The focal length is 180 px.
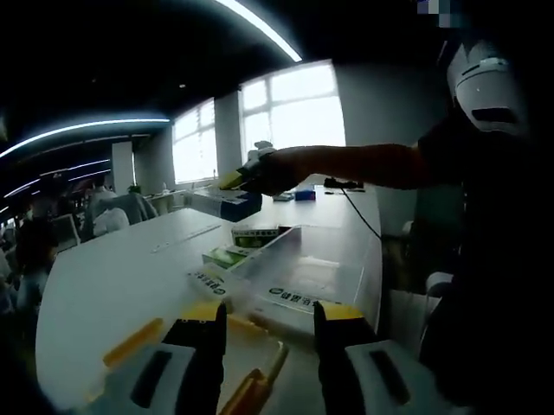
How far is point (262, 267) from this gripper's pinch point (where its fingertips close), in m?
0.176

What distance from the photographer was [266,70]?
2.339 meters

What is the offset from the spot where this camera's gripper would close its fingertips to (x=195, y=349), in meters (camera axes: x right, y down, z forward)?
(-0.031, 0.006, -0.066)

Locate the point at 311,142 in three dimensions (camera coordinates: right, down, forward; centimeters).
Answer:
(52.5, -108.8, 240.3)

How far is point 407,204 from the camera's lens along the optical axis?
185.6 cm

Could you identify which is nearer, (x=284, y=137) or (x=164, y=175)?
(x=284, y=137)

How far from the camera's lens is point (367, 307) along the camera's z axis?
0.734 ft

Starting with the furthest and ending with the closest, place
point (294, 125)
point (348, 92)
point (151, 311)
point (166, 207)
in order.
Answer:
1. point (166, 207)
2. point (294, 125)
3. point (348, 92)
4. point (151, 311)

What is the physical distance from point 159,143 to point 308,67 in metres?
4.397

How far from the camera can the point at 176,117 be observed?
3.655 metres

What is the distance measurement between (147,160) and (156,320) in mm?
6343

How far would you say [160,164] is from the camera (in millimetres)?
4329

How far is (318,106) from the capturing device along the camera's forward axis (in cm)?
219.8

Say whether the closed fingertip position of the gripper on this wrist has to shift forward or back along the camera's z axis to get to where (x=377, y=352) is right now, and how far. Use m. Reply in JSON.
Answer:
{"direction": "back", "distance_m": 0.074}

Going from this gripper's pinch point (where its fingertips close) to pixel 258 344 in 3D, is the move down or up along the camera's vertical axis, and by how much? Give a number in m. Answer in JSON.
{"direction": "down", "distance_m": 0.098}

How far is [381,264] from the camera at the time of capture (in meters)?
0.328

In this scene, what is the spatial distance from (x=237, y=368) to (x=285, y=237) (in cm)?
25.4

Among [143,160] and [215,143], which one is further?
[143,160]

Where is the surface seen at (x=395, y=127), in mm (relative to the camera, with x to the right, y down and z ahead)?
(1498, -1131, 1687)

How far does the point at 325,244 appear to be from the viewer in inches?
14.96

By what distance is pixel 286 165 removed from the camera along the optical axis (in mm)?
349

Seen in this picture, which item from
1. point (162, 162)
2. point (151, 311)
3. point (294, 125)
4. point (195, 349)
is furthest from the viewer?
point (162, 162)

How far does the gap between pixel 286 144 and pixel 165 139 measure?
3.599 metres

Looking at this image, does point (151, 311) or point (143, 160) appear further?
point (143, 160)

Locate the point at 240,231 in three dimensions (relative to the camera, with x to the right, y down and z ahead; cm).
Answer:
(-9.0, 3.3, 47.4)

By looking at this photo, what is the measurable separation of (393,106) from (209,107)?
340.6cm

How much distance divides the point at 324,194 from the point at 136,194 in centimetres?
144.8
